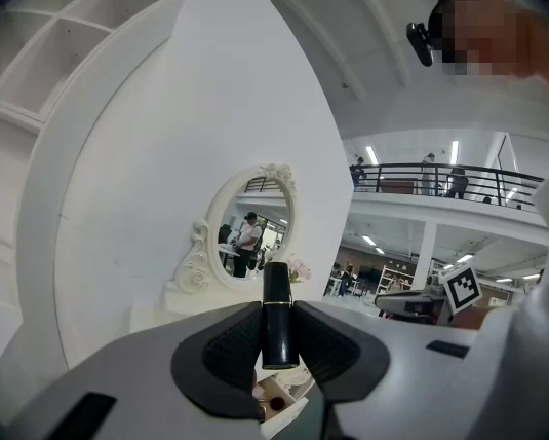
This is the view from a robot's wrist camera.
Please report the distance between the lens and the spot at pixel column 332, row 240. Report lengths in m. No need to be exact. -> 1.41 m
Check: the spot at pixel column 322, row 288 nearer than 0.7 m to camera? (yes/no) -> No
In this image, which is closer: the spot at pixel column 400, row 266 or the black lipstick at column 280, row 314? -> The black lipstick at column 280, row 314
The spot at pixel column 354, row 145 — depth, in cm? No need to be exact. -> 471 cm
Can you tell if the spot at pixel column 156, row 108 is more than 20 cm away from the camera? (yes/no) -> Yes
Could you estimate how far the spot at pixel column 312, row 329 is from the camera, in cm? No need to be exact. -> 8 cm
